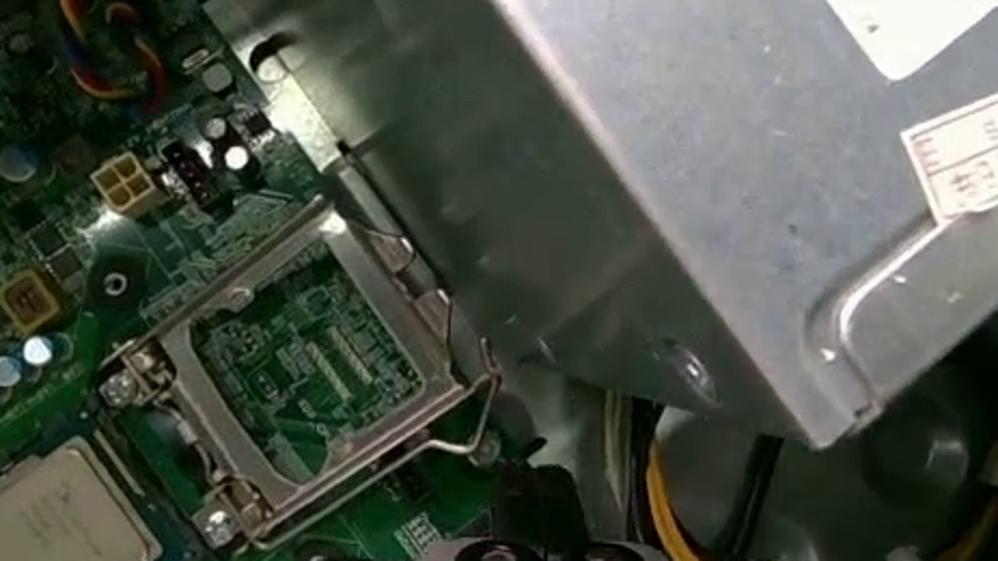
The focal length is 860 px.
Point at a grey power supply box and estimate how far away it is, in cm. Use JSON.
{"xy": [671, 20], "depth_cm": 5.5}
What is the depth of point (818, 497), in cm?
21.2
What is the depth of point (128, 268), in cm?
18.5
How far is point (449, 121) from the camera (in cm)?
8.8
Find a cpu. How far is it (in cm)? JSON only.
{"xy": [48, 540], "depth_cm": 17.2}
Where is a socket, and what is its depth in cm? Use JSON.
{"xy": [307, 365], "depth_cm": 18.9}
